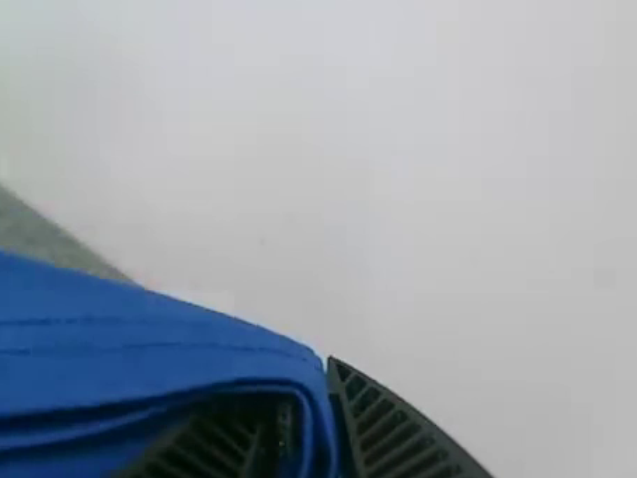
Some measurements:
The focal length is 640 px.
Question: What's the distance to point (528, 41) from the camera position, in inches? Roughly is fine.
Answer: 18 in

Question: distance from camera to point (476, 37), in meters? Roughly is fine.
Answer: 0.45 m

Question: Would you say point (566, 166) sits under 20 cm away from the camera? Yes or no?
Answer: No

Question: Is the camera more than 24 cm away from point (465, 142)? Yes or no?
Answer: Yes

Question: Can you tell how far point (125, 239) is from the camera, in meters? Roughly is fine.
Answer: 0.57 m

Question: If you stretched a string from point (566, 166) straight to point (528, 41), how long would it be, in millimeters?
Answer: 98 mm

